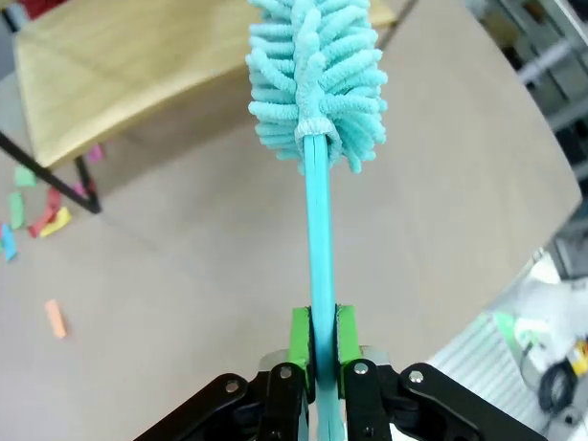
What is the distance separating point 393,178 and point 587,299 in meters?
0.443

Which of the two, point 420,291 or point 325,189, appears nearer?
point 325,189

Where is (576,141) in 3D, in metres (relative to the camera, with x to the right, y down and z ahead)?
(1.750, -0.509, 1.615)

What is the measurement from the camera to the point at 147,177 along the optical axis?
0.416 metres

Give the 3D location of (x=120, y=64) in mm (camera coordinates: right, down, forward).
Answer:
(-161, -145, 272)

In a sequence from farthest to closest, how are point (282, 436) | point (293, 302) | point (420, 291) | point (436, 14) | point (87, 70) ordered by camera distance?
point (436, 14) → point (420, 291) → point (293, 302) → point (87, 70) → point (282, 436)

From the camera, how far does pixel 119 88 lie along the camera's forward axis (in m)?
0.268

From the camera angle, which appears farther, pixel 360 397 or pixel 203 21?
pixel 203 21

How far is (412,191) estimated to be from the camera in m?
0.480

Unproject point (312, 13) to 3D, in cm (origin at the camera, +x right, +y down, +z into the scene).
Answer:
(0.7, -8.5, 12.6)

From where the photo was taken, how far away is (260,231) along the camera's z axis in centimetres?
43.0

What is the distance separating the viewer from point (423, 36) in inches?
21.88

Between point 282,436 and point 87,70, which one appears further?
point 87,70

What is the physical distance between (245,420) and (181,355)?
0.327 meters

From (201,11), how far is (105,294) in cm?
33.8

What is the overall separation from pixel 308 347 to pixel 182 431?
5.4cm

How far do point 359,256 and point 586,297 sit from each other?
0.460 meters

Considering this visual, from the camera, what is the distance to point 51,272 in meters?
0.367

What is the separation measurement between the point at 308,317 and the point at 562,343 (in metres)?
0.715

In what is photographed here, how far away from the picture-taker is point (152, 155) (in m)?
0.423

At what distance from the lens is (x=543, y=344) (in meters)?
0.570

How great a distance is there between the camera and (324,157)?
134 millimetres

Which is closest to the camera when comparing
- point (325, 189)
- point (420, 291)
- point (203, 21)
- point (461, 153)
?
point (325, 189)
